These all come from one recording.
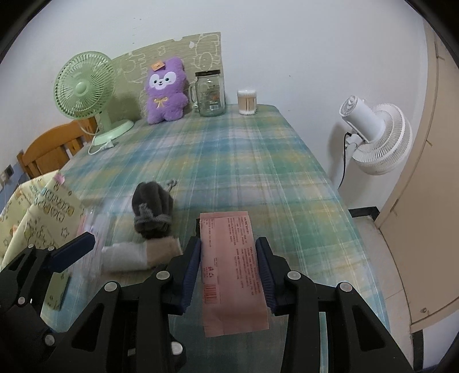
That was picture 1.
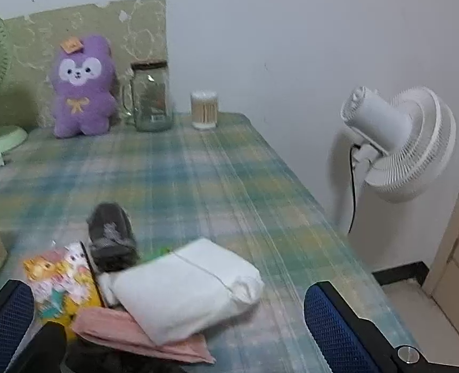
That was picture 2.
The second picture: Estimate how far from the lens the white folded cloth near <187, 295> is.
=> 203 mm
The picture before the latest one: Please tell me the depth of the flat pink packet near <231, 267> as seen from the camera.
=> 108 mm
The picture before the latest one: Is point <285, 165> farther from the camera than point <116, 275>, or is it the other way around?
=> point <285, 165>
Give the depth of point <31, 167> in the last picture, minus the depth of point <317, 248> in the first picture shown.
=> 327 mm
